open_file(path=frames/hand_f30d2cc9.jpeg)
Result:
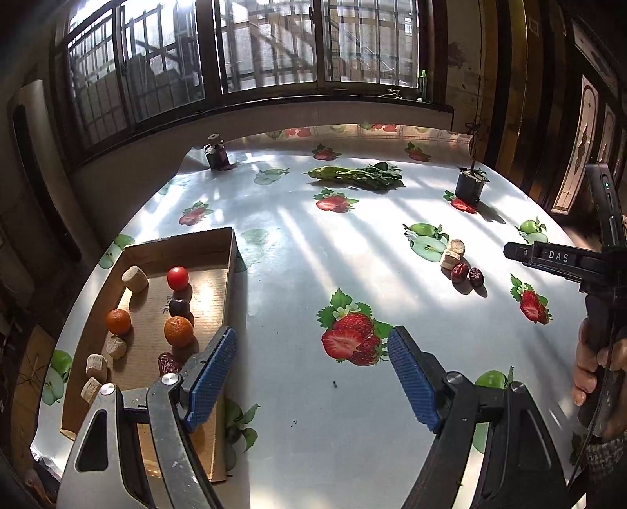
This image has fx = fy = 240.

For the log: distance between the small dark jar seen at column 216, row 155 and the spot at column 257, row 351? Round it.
Best guess: 55 centimeters.
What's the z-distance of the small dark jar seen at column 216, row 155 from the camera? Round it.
Depth: 56 centimeters.
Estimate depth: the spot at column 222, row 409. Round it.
17 centimeters.
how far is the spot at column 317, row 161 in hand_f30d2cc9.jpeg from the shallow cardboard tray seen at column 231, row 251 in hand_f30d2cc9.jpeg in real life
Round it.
It comes to 40 centimeters.
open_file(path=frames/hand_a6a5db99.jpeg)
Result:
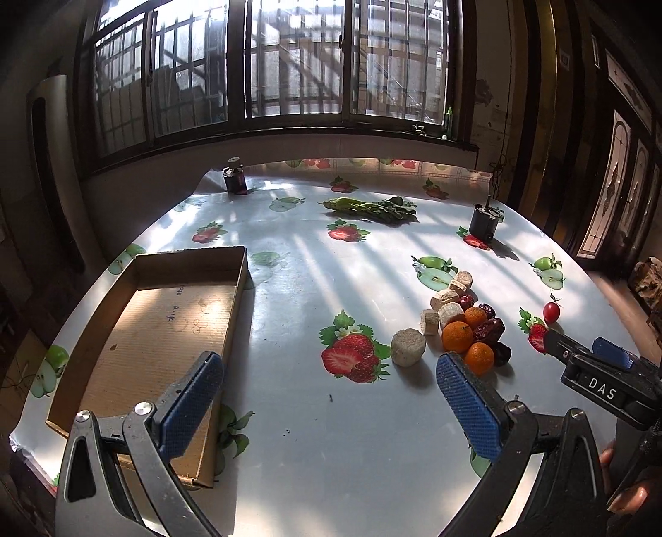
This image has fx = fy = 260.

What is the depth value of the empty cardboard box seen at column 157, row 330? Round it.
The empty cardboard box seen at column 157, row 330 sits about 25 centimeters away.
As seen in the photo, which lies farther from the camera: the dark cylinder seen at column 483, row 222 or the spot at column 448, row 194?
The spot at column 448, row 194 is farther.
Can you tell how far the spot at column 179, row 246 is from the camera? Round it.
About 42 centimeters.
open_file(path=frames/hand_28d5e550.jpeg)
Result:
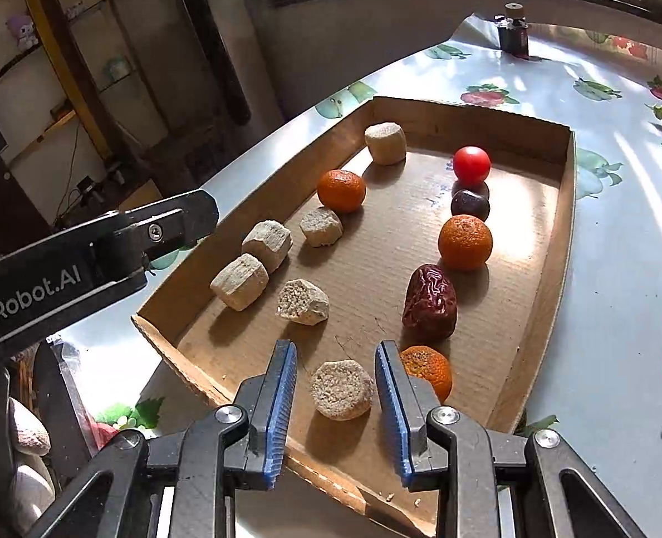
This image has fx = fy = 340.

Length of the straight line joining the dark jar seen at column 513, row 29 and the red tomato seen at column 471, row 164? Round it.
About 44 centimeters, straight-line.
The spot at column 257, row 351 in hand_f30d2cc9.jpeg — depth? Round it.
About 22 centimeters.
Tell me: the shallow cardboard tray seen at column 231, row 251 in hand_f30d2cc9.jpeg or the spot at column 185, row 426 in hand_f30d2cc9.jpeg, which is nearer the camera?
the spot at column 185, row 426 in hand_f30d2cc9.jpeg
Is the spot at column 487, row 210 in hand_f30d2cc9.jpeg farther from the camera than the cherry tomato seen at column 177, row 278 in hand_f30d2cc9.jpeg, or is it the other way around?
Farther: the spot at column 487, row 210 in hand_f30d2cc9.jpeg
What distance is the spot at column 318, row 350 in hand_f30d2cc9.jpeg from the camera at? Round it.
Maybe 22 centimeters.
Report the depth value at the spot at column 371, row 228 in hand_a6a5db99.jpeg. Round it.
Roughly 46 centimeters.
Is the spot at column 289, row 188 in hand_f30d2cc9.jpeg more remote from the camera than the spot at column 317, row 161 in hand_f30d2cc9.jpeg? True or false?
false
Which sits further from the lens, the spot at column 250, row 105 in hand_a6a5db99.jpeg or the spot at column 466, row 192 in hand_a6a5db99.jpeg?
The spot at column 250, row 105 in hand_a6a5db99.jpeg is the more distant one.
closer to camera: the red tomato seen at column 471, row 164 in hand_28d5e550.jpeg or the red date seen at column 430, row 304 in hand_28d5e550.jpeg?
The red date is closer to the camera.
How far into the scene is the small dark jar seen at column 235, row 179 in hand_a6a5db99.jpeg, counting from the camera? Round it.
61 centimeters or so.
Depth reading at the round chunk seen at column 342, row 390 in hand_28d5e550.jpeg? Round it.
The depth is 15 centimeters.
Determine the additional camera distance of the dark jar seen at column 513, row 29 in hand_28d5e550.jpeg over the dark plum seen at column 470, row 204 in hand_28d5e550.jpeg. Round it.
It's 22 centimeters farther away.
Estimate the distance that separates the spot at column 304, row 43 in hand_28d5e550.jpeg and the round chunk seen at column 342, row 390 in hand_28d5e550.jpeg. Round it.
I'd say 184 centimeters.
